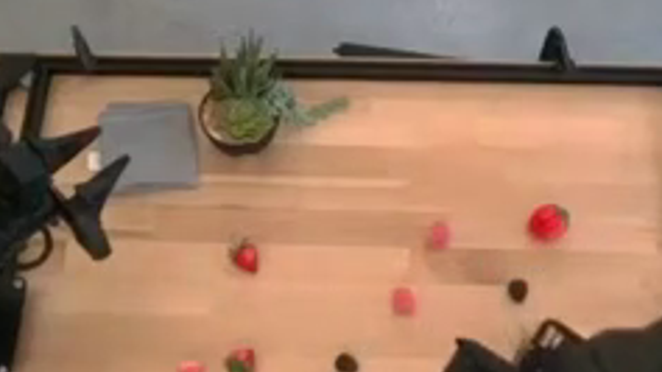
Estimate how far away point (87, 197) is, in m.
0.898
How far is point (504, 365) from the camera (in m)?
0.762
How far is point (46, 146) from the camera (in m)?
0.926
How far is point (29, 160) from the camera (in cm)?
85.6
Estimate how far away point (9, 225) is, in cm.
87.8
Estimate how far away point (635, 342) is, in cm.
62.2
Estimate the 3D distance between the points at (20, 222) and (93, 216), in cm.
7.4
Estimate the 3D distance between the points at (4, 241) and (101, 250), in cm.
9.5
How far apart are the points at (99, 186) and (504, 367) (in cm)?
45.2
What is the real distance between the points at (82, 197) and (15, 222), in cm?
6.9
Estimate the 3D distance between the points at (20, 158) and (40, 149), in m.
0.070
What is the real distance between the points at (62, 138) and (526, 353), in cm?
52.7
